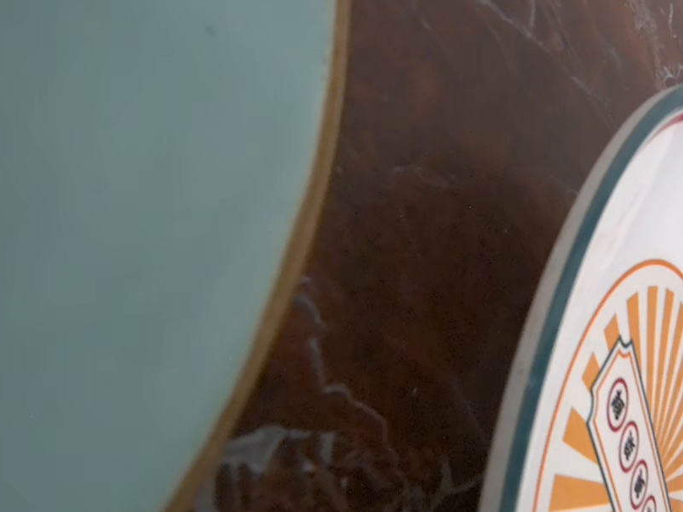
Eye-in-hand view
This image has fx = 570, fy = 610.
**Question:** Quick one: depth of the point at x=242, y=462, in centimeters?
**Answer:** 8.3 centimeters

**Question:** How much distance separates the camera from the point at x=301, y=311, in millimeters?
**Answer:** 91 millimeters

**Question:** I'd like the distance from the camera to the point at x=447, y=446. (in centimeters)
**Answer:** 10.7 centimeters

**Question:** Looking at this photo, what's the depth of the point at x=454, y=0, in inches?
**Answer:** 4.8 inches

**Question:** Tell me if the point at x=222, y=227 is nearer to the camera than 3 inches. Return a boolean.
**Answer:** true

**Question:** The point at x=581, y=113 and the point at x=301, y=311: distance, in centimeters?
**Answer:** 10.9 centimeters

